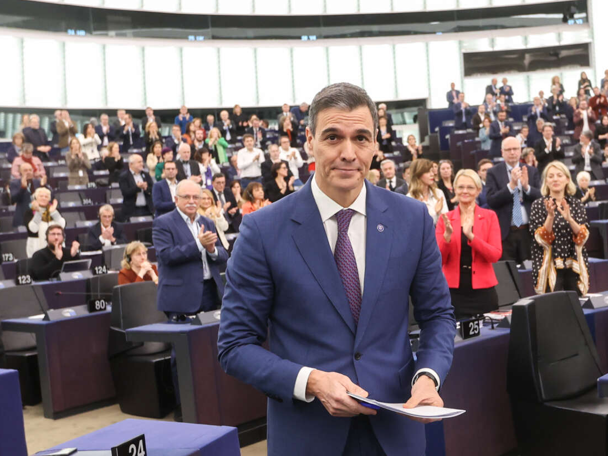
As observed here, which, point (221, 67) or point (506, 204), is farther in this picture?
point (221, 67)

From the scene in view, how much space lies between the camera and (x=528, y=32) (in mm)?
22652

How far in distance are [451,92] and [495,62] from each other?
584cm

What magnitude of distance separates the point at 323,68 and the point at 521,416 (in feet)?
65.6

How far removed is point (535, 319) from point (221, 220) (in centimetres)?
302

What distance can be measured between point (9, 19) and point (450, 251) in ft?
55.7

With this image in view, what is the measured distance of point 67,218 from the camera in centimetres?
987

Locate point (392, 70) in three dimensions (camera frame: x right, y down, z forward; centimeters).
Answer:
(244, -428, 2324)

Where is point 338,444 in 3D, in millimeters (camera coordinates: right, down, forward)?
(78, 467, 1829)

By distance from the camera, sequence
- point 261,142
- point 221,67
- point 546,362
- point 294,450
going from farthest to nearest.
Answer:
1. point 221,67
2. point 261,142
3. point 546,362
4. point 294,450

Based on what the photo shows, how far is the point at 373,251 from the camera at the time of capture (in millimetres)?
1897

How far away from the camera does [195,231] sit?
535cm

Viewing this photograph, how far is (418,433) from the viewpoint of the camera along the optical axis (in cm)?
189

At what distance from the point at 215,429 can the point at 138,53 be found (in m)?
19.5

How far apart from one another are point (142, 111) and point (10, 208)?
10914 mm

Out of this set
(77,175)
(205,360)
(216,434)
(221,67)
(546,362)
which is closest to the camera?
(216,434)

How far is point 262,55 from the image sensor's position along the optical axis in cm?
2274

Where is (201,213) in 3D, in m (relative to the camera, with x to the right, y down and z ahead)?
(-0.65, -0.09, 5.68)

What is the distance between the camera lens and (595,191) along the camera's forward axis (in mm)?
9645

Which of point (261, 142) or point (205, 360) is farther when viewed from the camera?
point (261, 142)

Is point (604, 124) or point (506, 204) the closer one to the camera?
point (506, 204)

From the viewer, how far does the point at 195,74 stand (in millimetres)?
22145

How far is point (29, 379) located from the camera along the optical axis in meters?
6.10
